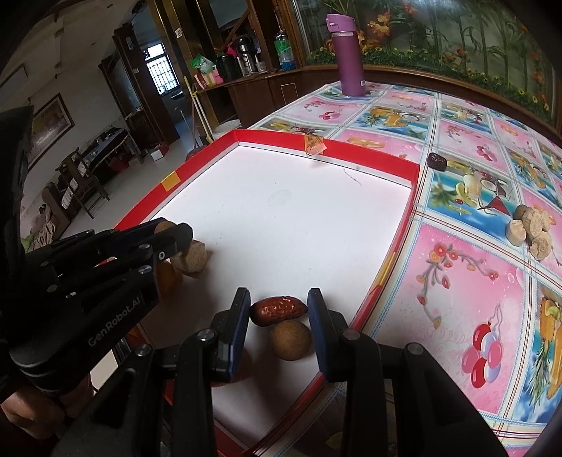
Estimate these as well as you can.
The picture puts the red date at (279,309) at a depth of 116 millimetres.
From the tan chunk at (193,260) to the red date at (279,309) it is 80 millimetres.
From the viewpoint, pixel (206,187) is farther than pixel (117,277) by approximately 175 millimetres.
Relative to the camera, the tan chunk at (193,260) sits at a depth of 157 millimetres.
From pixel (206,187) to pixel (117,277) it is 194 millimetres.
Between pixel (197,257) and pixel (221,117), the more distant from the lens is pixel (221,117).
